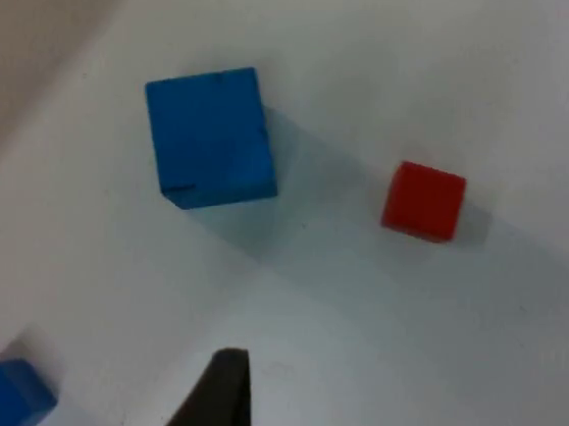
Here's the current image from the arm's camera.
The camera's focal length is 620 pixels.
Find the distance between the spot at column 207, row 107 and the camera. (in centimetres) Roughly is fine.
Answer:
About 26 cm
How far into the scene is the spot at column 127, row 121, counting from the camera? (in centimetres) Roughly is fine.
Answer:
About 31 cm
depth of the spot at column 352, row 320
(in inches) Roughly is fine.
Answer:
About 12 in
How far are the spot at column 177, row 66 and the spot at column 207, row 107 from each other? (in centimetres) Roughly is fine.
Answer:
About 7 cm
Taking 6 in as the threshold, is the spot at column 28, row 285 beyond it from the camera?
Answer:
Yes
